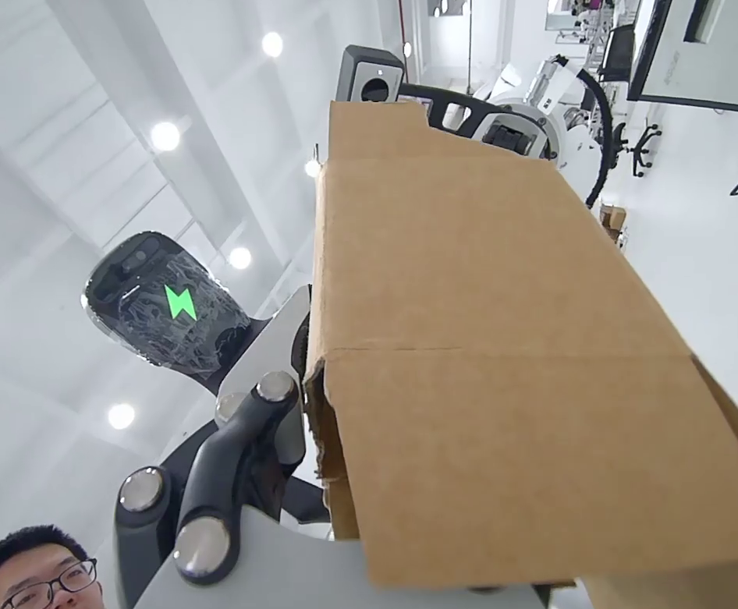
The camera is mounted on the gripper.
Query: Please report the distance between the lens and the point at [28, 168]. (in centimeters) Leave out the unit.
Result: 234
Query: Measure the point at [21, 375] to the point at [28, 168], straight line. (in centimeters) Leave out the unit.
Result: 158
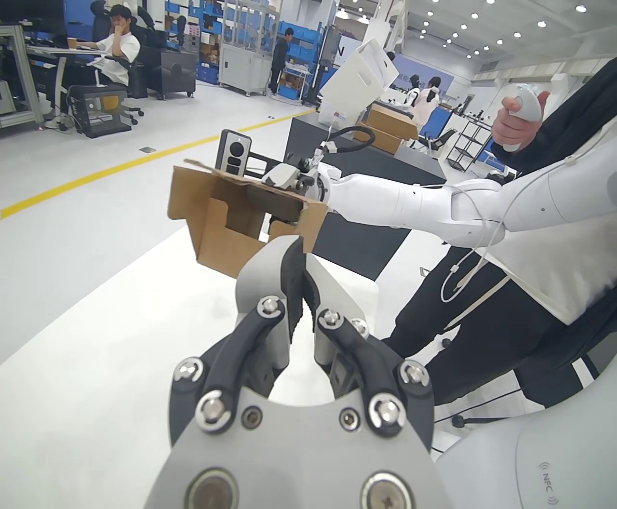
Query: Please report the distance between the lens and the point at [117, 250]. (in centimeters) Leave out the unit.
Result: 133
Query: Measure the point at [135, 146] to the point at [49, 309], straight line. (in centimeters) Leave out the unit.
Result: 190
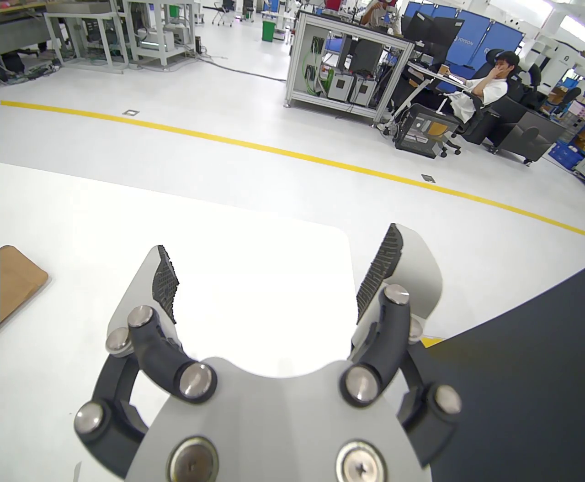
Query: Please report the distance between the lens and the point at [223, 290]. (in centimeters) Leave out the unit.
Result: 33
Query: Measure the point at [216, 54] to the point at [471, 31], straight line. (in centimeters) Leave out the unit.
Result: 608
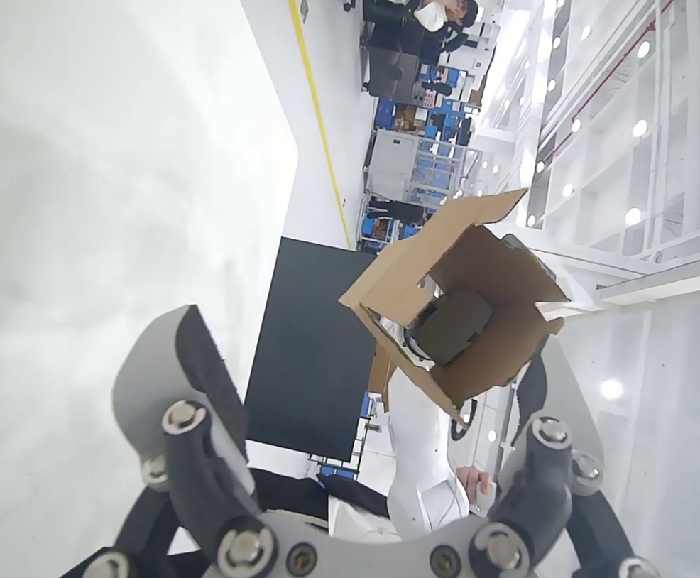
Query: Please report the distance between the lens and the point at [265, 437]. (in centimeters) Leave out the unit.
Result: 113
Query: Measure the point at [334, 296] to the point at [342, 314], straight line. (in centimeters) Leave out the unit.
Result: 7
